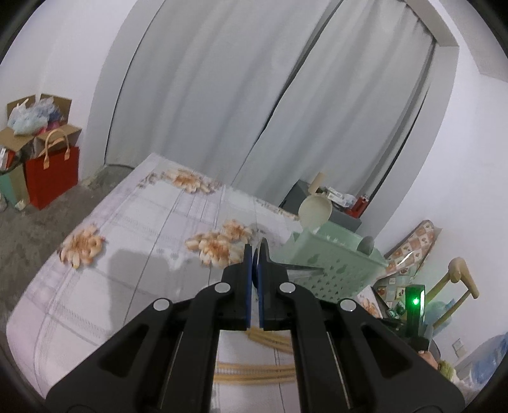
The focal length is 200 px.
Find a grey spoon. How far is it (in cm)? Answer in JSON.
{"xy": [367, 244], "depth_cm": 27.6}
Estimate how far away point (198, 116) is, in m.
1.087
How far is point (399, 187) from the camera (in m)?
1.211
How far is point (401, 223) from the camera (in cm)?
126.3
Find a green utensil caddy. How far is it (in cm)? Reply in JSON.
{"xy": [333, 263], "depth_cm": 27.0}
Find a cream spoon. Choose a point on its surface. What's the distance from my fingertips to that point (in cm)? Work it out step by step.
Where the fingertips would meet: pixel (255, 253), depth ≈ 13.1 cm
Cream spoon: pixel (315, 209), depth ≈ 31.0 cm
Forward = object depth - fingertip depth = 31.0 - 13.1 = 17.9 cm
Right of the fingertips ≈ 9.8 cm
Down from the fingertips ≈ -2.2 cm
Total distance = sqrt(forward^2 + right^2 + down^2) = sqrt(17.9^2 + 9.8^2 + (-2.2)^2) = 20.5 cm
